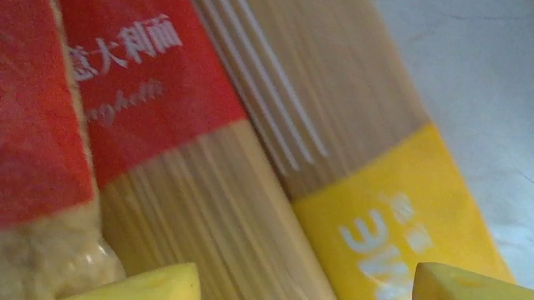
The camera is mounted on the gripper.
Distance from the claw tips to the slim yellow-ended pack seen at (x=387, y=198) is estimated at 58 mm.
The lateral move that lines the hand up with the red spaghetti pack seen at (x=164, y=130) is 44 mm to the left.
Looking down the gripper's axis, the fingertips are behind the red spaghetti pack seen at (x=164, y=130) by 40 mm.
To line up on the red spaghetti pack seen at (x=164, y=130), the camera view shows the gripper should go up.
